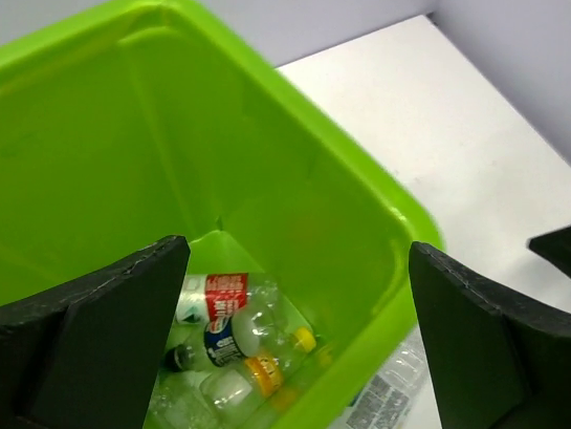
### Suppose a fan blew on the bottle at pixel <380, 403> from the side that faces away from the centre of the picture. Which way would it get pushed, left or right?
left

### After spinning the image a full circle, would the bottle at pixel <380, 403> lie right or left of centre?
right

